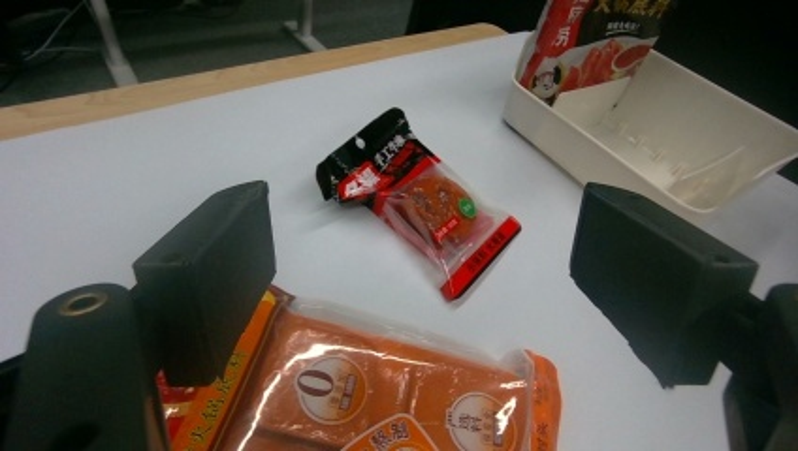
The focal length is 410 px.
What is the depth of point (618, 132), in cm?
46.5
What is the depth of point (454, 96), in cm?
47.3
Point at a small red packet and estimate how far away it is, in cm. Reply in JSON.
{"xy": [383, 173], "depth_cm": 33.4}
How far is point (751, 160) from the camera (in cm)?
37.6
